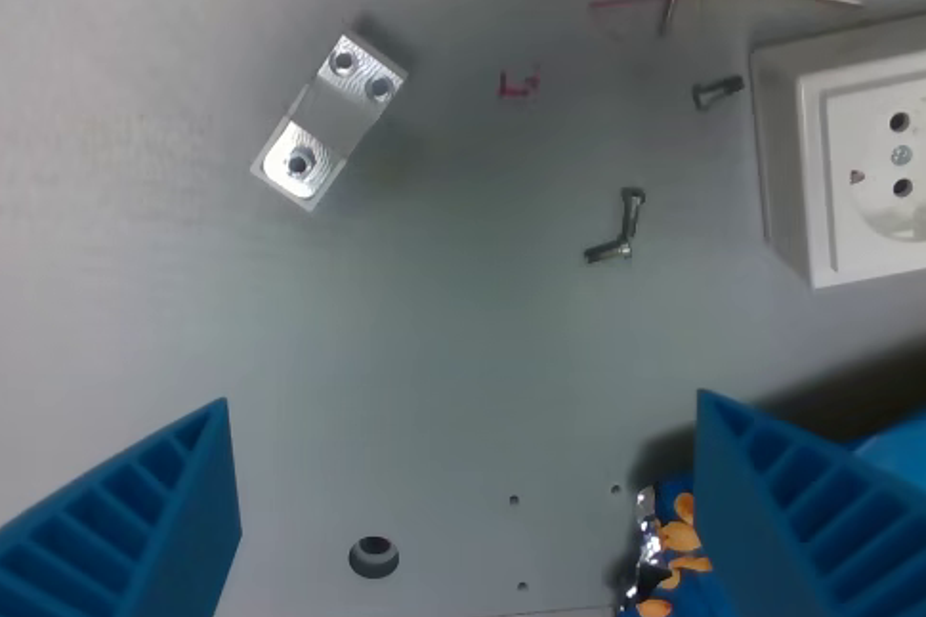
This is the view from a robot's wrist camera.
> If your gaze crosses the photo side to side and lands on the white wall socket later than the small screw at pixel (x=718, y=94), which edge is it heading toward, left or right?
right
> Of the white wall socket or the small screw at pixel (x=718, y=94), which one would someone be wrong to call the one on the left in this photo?
the white wall socket
